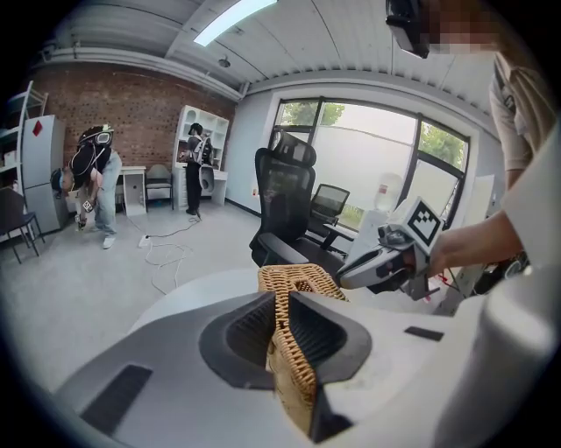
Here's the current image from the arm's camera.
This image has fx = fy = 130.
Camera distance of the point at column 274, row 123? Report lengths in m.
2.43

Based on this photo, what's the distance between the point at column 402, row 210 and the point at column 178, row 207? Report lengths in m.
2.87

the depth at the point at column 293, row 113? Report lengths in m.
2.25

Camera distance of the point at column 220, row 193? Report lengths in m.
2.85

Please report the distance between the lens and the point at column 243, row 164. Report lengths in m.
2.72

Could you estimate how far the point at column 178, row 207 is from the camera? Report lengths in m.
2.07

At what distance from the camera does the point at column 402, row 210 appear? Report lengths in m.
0.18

